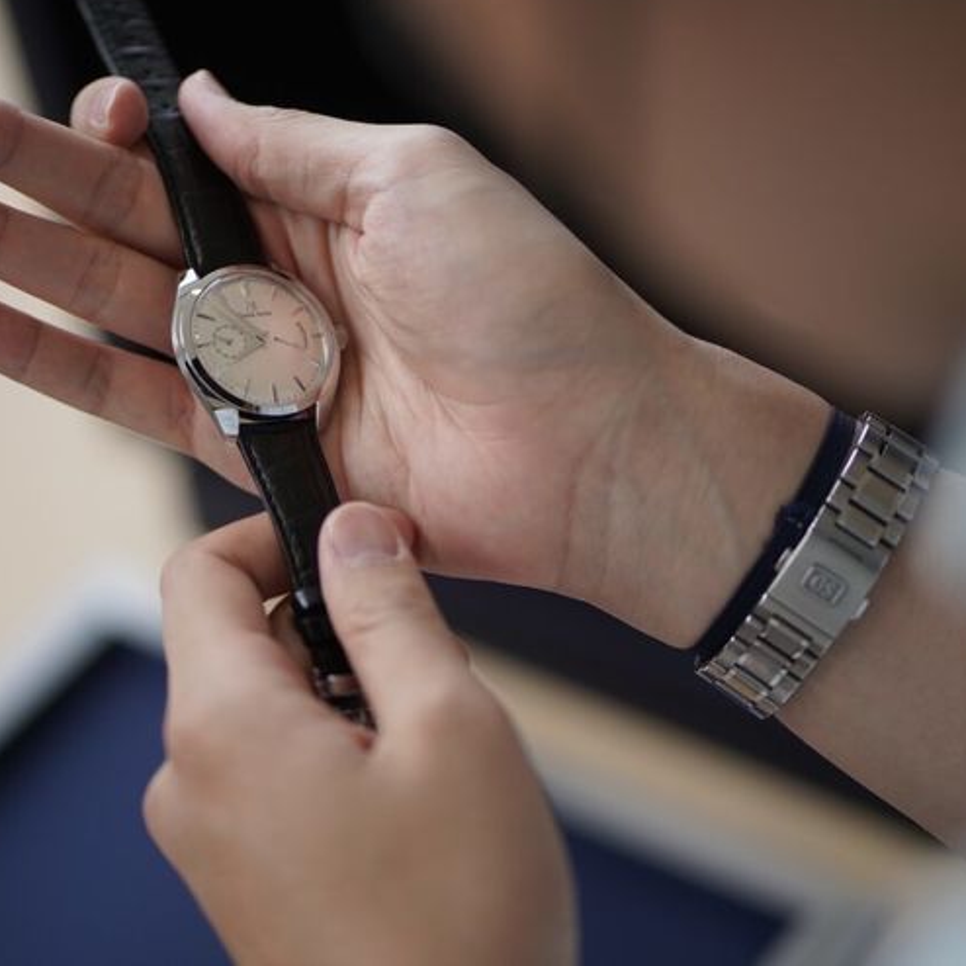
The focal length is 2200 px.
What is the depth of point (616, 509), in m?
0.459
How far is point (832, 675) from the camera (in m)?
0.441
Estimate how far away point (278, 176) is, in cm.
48.0
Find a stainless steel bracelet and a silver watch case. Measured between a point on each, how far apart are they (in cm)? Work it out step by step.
Stainless steel bracelet: at (828, 570), depth ≈ 43.6 cm
Silver watch case: at (227, 399), depth ≈ 46.3 cm
Offset across the image ≈ 12.6 cm
Depth offset = 46.3 − 43.6 = 2.7 cm
Straight-line distance = √(offset across the image² + depth offset²) = √(12.6² + 2.7²) = 12.9 cm
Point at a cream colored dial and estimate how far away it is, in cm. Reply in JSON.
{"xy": [261, 339], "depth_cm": 46.9}
